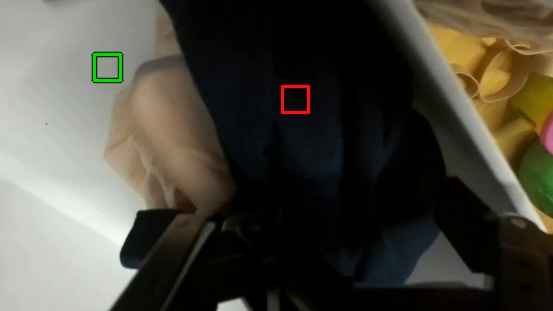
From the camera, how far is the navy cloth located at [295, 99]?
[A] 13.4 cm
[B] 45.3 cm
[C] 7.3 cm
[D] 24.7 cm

[A]

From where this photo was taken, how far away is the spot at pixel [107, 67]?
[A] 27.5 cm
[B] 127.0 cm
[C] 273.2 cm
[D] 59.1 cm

[A]

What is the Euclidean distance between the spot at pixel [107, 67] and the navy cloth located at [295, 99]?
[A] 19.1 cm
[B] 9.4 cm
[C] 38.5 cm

[A]

